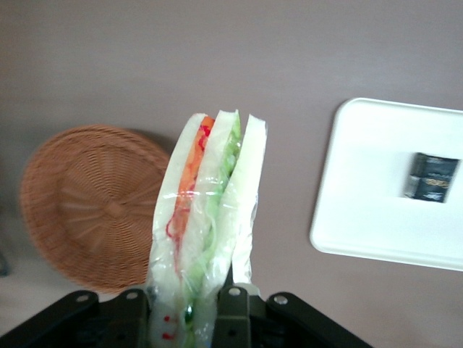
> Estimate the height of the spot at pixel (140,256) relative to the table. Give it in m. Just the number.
0.016
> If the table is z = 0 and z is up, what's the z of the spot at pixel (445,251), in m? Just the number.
0.000
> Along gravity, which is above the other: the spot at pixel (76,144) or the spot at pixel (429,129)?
spot at pixel (76,144)
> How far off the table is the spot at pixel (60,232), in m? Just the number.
0.020
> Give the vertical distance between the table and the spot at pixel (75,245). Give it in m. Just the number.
0.015
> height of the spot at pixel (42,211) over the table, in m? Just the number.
0.033
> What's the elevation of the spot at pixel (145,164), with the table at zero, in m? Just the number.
0.017
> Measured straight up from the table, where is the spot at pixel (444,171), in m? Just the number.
0.028
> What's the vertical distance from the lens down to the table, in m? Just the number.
0.463
